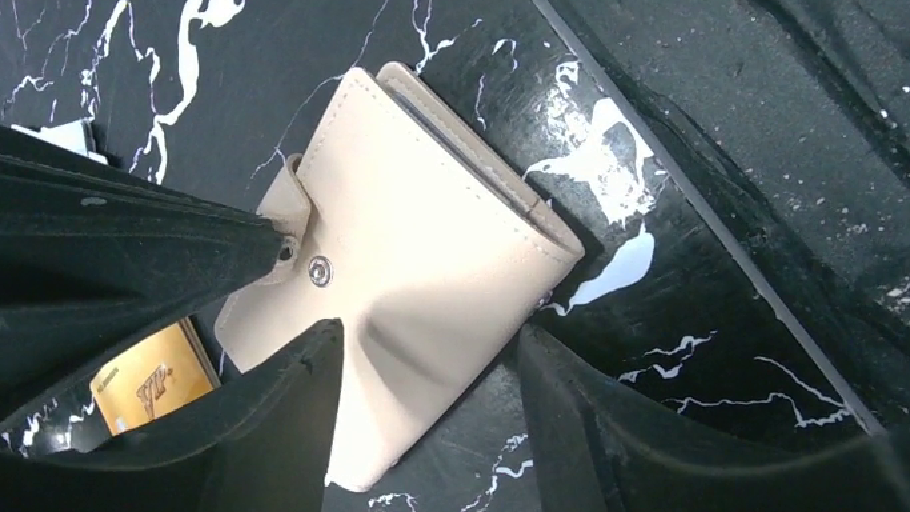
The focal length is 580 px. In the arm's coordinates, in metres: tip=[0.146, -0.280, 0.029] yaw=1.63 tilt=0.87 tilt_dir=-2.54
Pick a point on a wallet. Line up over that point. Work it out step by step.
Wallet: pixel (429, 250)
Spot straight below the gripper: (429, 335)
Offset right in the image ≈ 0.001 m
Offset up in the image ≈ 0.022 m
Image right, in the arm's axes = (cos(yaw), sin(yaw)) = (cos(1.63), sin(1.63)) = (-0.059, 0.998)
Image up, in the arm's axes = (-sin(yaw), cos(yaw)) = (-0.998, -0.059)
Move = offset right × image right + offset up × image up = 0.001 × (-0.059, 0.998) + 0.022 × (-0.998, -0.059) = (-0.022, 0.000) m
Target = tip + move = (0.146, -0.280) + (-0.022, 0.000) = (0.124, -0.280) m
Length of the move = √((-0.022)² + 0.000²) = 0.022 m
Lined up before the move (within 0.02 m)? 0.022 ≥ 0.02, so no
